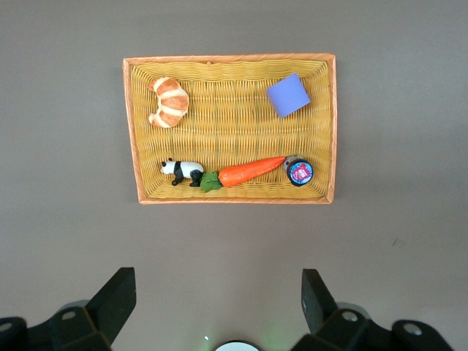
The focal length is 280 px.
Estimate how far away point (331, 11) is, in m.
0.552
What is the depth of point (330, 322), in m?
0.103
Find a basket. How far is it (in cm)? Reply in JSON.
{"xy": [231, 126], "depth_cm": 60.1}
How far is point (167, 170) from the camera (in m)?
0.597
